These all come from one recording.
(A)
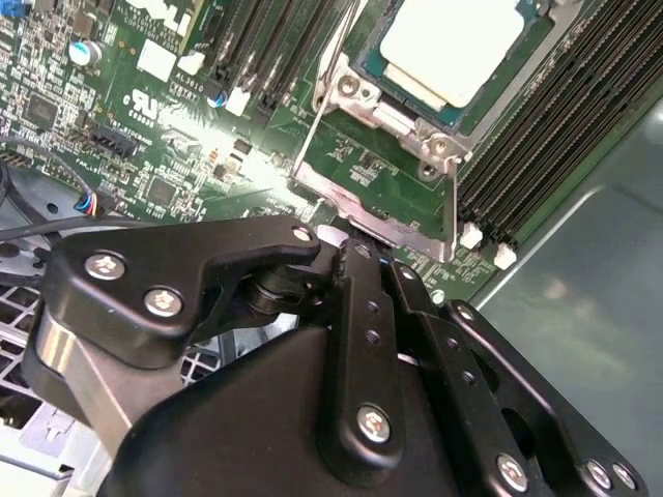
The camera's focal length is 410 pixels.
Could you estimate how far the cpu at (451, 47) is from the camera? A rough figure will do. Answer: 156mm
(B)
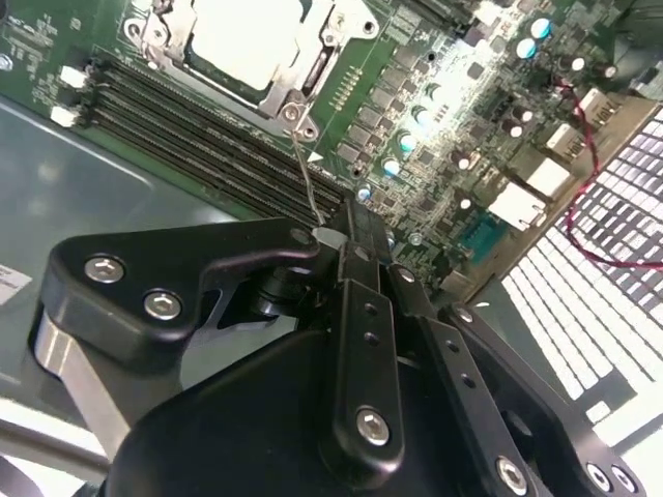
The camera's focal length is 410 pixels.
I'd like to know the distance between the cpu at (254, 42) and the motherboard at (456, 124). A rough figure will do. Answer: 106mm
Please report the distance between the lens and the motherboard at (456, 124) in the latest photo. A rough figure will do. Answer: 208mm
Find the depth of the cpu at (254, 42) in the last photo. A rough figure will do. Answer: 187mm
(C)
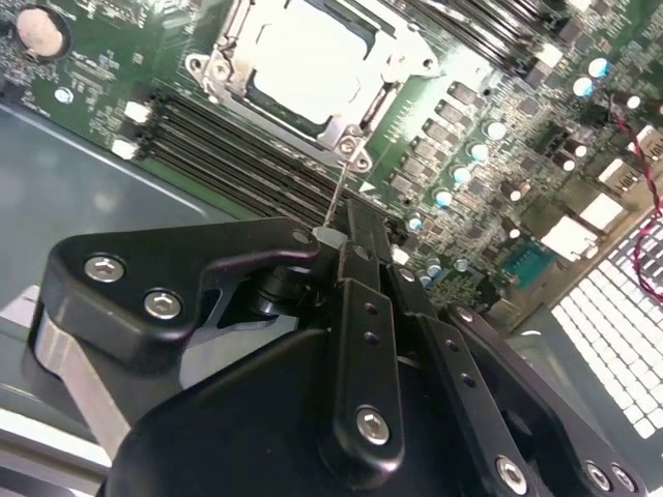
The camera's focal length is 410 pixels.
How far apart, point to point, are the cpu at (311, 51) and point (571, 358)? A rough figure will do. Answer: 185mm
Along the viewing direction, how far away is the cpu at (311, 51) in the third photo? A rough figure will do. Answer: 185mm
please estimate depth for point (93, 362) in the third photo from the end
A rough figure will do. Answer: 65mm
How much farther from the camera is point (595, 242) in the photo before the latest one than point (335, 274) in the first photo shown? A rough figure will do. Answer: 46mm
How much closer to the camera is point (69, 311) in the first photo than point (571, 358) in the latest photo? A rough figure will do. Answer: 122mm
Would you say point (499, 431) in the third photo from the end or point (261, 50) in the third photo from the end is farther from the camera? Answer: point (261, 50) in the third photo from the end
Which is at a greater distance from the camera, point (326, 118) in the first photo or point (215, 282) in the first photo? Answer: point (326, 118) in the first photo
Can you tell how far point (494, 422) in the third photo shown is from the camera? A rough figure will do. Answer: 75mm
